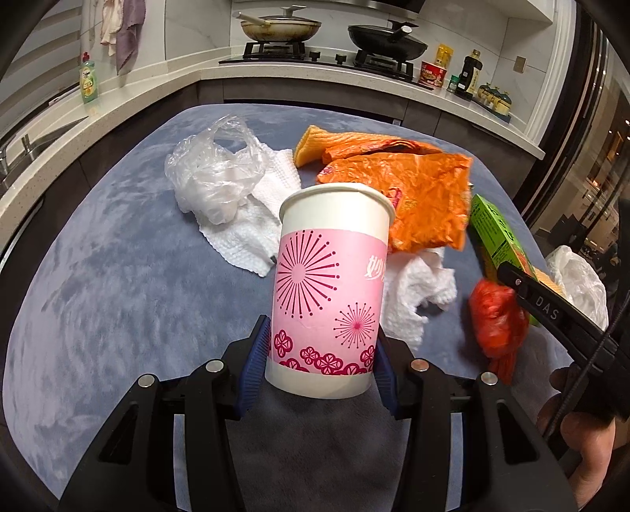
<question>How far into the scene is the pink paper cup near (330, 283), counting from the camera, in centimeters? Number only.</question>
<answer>9.1</answer>
